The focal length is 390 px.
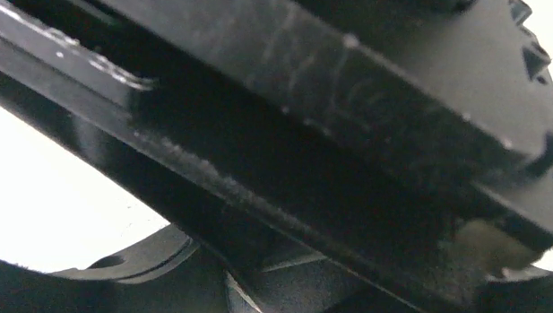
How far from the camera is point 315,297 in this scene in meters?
0.090

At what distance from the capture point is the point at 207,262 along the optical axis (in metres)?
0.079

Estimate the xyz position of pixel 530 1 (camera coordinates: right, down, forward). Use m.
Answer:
(0.078, -0.048, 0.108)

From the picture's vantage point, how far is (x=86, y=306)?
0.038 meters

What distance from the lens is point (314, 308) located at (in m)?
0.093

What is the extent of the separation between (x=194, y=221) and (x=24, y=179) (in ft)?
0.565

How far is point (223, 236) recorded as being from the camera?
7.7cm

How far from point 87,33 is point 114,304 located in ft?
0.108

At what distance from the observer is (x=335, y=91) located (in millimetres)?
43

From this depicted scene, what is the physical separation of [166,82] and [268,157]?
0.017 metres

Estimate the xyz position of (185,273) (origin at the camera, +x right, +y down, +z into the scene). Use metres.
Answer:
(-0.015, 0.019, 0.065)

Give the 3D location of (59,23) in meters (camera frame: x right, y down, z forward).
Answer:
(-0.028, -0.017, 0.052)

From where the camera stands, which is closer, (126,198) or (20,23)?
(20,23)

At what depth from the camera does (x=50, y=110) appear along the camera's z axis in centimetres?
6.6

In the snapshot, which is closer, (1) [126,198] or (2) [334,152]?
(2) [334,152]

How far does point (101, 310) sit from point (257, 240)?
0.038m

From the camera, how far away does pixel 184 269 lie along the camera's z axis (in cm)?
7.1

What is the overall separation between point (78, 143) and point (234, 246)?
0.033m

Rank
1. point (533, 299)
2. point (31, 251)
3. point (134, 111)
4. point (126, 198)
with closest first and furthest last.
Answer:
point (533, 299), point (134, 111), point (126, 198), point (31, 251)

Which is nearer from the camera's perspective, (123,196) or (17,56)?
(17,56)

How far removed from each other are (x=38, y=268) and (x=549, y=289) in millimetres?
44

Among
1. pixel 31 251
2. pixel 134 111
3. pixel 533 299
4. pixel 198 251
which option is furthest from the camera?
pixel 31 251

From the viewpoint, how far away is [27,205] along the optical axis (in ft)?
0.708
